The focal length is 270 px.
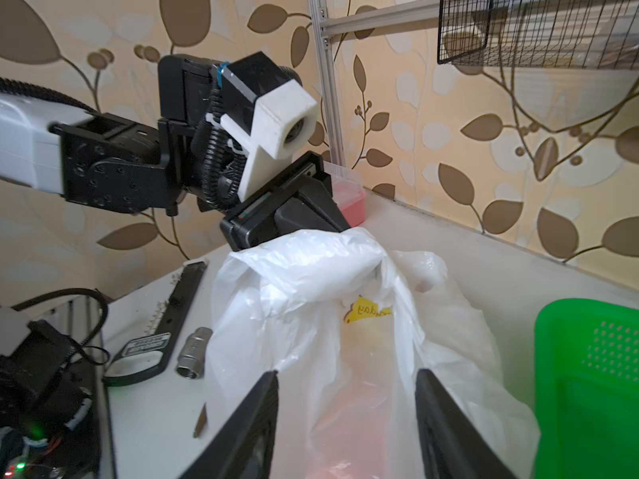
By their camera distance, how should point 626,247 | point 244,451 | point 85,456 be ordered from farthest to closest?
point 626,247, point 85,456, point 244,451

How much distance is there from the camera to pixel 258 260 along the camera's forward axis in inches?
5.96

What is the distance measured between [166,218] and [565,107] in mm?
861

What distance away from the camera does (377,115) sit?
0.706 meters

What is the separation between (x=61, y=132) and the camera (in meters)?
0.204

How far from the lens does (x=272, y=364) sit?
17.2 cm

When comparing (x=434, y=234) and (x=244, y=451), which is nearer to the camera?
(x=244, y=451)

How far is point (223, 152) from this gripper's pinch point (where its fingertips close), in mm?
152

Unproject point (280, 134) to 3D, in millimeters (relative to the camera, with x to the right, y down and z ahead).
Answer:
(-19, -50, 139)

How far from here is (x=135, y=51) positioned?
569 millimetres

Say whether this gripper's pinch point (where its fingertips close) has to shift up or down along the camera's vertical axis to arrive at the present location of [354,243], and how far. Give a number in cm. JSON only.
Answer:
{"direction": "up", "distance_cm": 4.7}

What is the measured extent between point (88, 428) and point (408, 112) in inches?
30.47

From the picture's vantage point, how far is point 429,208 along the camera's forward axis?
0.677 meters

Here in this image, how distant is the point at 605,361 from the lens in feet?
1.009

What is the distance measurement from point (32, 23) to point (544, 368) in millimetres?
883

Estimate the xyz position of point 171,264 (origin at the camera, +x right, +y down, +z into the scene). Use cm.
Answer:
(-39.6, 6.1, 77.1)

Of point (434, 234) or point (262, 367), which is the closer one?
point (262, 367)

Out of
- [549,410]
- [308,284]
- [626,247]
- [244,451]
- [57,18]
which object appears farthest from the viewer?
[57,18]

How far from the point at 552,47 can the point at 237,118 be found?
496 mm

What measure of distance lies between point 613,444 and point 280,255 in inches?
16.39

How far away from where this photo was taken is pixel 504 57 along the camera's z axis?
42.3cm

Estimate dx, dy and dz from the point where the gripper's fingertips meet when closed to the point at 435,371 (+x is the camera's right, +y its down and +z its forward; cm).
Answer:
(4.4, 0.8, 2.5)

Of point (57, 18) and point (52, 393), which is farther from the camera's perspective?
point (57, 18)

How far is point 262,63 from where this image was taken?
0.151 meters

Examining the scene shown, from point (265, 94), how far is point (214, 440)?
0.136 metres

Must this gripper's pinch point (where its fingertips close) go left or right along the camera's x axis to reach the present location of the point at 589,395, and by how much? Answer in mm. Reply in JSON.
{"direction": "right", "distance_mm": 325}

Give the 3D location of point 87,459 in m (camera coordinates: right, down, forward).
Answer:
(-0.284, 0.253, 0.366)
